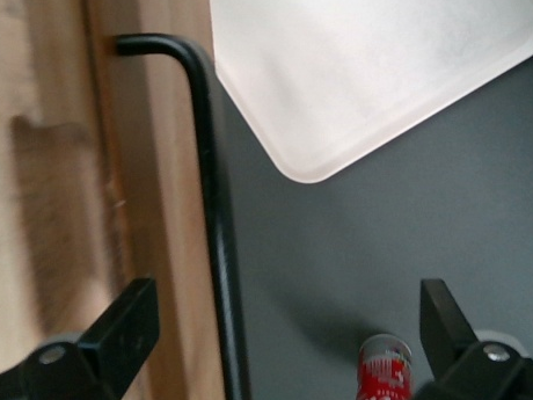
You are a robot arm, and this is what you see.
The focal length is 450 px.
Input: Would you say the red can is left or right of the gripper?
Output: Right
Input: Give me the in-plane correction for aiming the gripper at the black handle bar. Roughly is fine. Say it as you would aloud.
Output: Left by two centimetres, then up by two centimetres
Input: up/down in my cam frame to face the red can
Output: Down
